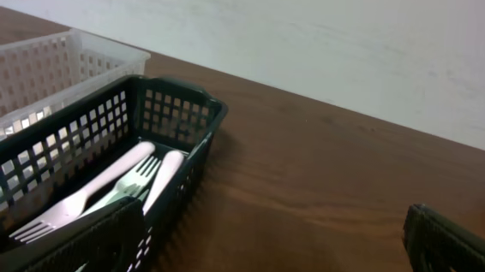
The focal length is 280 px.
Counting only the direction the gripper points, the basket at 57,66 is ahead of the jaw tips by 11.3 in.
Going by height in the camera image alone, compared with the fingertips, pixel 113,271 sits lower.
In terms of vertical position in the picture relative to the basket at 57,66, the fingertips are further down.
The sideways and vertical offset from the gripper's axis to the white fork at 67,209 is 7.3 in left and 4.1 in down.
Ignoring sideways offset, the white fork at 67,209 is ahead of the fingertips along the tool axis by 4.7 in.
